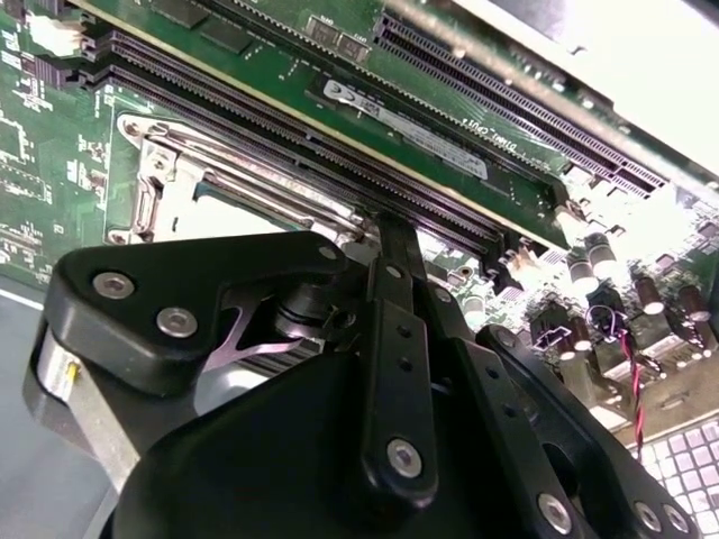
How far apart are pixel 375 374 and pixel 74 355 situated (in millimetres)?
49

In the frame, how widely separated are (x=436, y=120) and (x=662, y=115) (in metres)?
0.081

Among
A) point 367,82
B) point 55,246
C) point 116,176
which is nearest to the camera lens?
point 367,82

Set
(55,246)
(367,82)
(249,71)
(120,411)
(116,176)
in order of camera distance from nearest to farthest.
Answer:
(120,411), (249,71), (367,82), (116,176), (55,246)

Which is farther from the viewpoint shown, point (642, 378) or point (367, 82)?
point (642, 378)

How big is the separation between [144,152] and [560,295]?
0.159 metres

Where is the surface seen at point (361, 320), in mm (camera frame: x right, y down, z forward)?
(1, 12, 99)

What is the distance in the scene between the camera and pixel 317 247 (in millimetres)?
114

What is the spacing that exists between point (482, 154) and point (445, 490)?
0.304ft

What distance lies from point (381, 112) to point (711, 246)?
0.120m

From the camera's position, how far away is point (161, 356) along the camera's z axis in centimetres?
6.7

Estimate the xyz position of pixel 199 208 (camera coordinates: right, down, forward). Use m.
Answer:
(-0.056, -0.020, 0.158)

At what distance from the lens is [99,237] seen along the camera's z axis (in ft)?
0.614

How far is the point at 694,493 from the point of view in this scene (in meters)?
0.143

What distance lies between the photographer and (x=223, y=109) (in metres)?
0.137

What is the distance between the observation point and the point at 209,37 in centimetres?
10.2

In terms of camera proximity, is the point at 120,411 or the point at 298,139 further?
the point at 298,139

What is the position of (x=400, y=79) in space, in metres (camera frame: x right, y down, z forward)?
(0.012, -0.052, 0.124)

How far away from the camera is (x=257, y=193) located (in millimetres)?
154

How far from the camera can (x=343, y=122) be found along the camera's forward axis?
0.105 metres

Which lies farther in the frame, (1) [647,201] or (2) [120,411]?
(1) [647,201]

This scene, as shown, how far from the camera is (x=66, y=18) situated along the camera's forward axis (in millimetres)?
111

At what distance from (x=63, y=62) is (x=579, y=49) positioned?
0.129 metres
